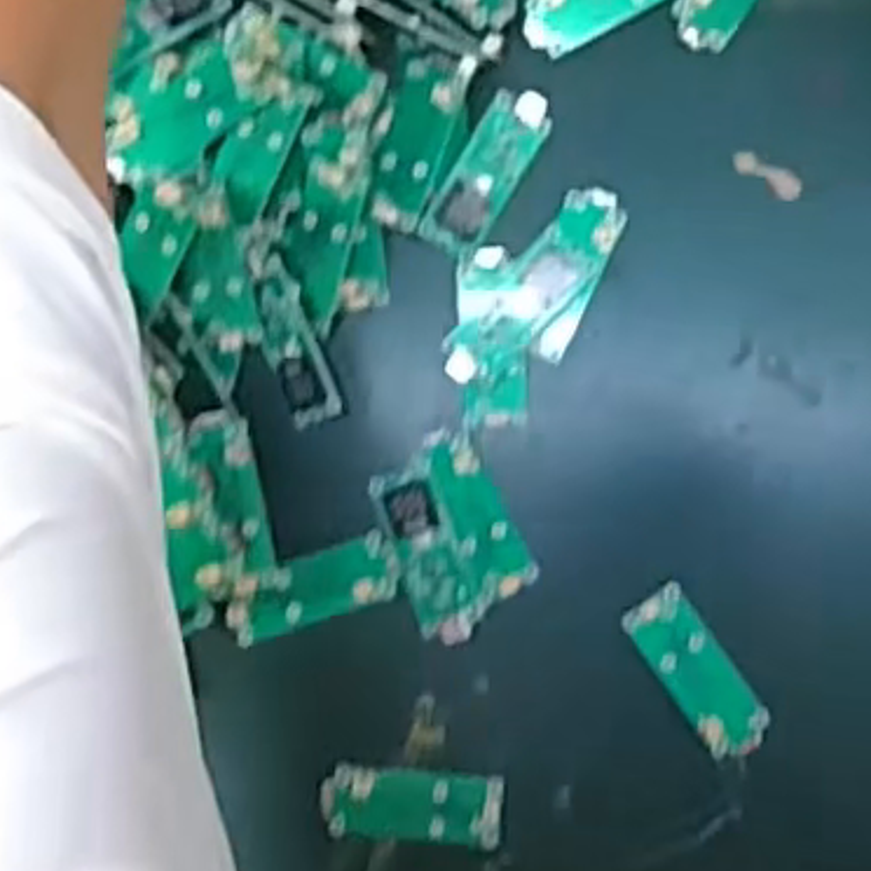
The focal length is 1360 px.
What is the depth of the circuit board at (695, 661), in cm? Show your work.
Edges: (645, 598), (754, 752)
True size ≈ 5.5 cm
Apparent size = sqrt((754 - 645)^2 + (752 - 598)^2) = 189 px
Distance from the camera = focal length * true size / apparent size = 1360 * 5.5 / 189 = 39.6 cm
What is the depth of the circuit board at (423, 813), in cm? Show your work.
Edges: (318, 800), (502, 815)
True size ≈ 5.3 cm
Apparent size = sqrt((502 - 318)^2 + (815 - 800)^2) = 185 px
Distance from the camera = focal length * true size / apparent size = 1360 * 5.3 / 185 = 39.0 cm
